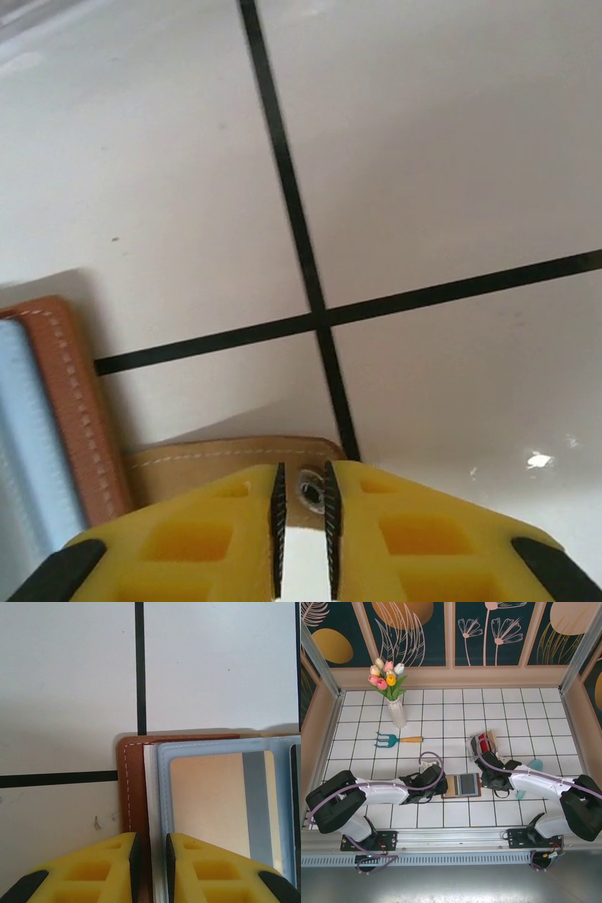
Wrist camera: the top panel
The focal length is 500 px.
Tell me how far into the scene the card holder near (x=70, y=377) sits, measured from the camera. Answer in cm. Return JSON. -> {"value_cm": 11.2}
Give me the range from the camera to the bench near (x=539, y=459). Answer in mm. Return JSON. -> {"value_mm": 109}
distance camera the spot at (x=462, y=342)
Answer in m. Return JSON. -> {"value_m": 0.108}
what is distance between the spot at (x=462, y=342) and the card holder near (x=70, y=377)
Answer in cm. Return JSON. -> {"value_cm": 8.8}
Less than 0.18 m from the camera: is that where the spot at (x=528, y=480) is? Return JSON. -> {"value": true}
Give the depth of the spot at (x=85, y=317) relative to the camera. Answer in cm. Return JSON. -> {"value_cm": 11.6}
